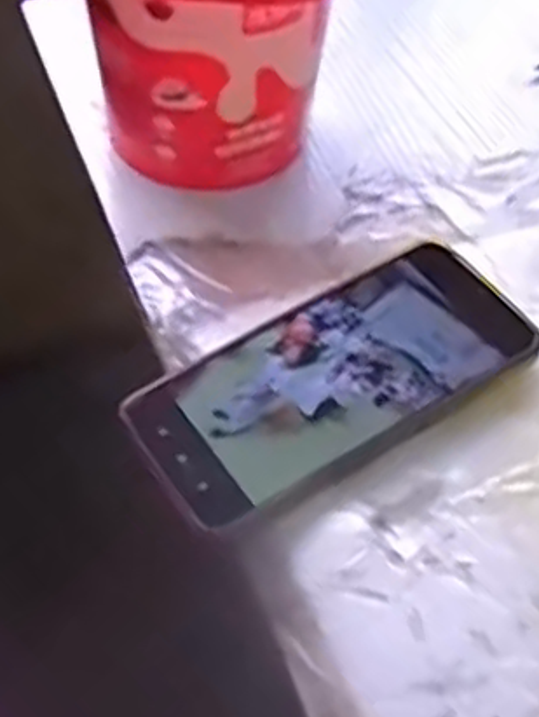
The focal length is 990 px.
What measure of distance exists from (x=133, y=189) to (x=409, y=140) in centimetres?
15.4

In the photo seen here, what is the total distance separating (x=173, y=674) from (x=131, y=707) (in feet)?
0.158

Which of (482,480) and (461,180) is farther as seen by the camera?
(461,180)

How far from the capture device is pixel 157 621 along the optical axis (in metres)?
0.889

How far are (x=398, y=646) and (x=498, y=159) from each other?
298 millimetres

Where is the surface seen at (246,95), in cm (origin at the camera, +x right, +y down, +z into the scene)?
(-1.1, -12.2, 47.8)

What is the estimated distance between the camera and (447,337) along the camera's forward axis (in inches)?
16.24

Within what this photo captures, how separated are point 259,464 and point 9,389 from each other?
968 millimetres

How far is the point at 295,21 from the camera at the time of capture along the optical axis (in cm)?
45.9

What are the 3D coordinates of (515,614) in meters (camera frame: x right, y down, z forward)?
(0.086, 0.090, 0.343)

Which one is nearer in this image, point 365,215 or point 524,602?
point 524,602

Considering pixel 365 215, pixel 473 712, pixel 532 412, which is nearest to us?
pixel 473 712

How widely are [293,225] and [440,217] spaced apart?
73 mm

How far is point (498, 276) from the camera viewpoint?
45.6 centimetres

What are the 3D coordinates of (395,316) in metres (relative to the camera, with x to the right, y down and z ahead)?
(0.052, -0.017, 0.420)

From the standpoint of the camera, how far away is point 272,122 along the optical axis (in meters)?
0.500

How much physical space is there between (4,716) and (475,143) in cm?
62.9

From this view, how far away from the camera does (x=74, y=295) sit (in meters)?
1.271

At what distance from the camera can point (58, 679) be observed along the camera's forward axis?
0.869 m

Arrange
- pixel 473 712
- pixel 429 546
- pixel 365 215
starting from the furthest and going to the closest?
pixel 365 215
pixel 429 546
pixel 473 712

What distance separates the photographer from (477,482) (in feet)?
1.246

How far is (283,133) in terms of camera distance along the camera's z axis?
518 mm
